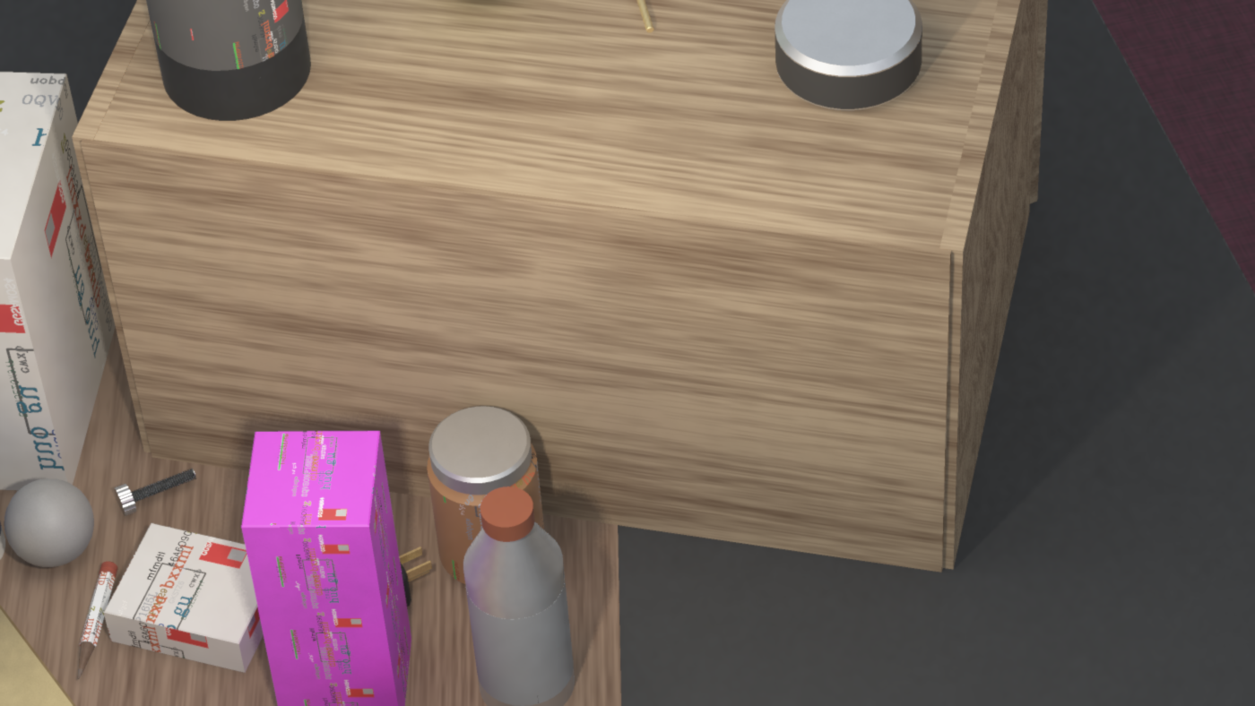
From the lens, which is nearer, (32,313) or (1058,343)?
(32,313)

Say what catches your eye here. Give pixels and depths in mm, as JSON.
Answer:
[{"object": "pencil", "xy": [96, 613], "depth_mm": 2139}, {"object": "box", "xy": [327, 569], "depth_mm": 1967}]

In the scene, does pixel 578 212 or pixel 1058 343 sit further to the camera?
pixel 1058 343

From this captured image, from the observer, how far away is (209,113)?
2036 mm

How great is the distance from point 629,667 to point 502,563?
6.02 inches

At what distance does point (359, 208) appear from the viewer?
6.622 feet

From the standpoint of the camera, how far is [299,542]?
1.950 metres

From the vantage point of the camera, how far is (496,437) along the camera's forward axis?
2094 millimetres

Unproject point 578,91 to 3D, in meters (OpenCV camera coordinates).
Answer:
(-0.028, -0.152, 2.040)

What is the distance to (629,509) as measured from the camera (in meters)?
2.165

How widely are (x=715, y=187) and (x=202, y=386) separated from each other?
1.261 ft

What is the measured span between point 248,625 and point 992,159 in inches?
20.62

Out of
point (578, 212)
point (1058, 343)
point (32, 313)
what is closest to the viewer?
point (578, 212)

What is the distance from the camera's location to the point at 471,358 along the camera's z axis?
2094 millimetres

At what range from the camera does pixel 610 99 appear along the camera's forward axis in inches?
80.09

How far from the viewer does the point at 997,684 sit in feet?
6.832

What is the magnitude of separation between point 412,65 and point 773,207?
24.5 centimetres

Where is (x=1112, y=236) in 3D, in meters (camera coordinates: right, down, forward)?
(0.322, -0.078, 2.328)
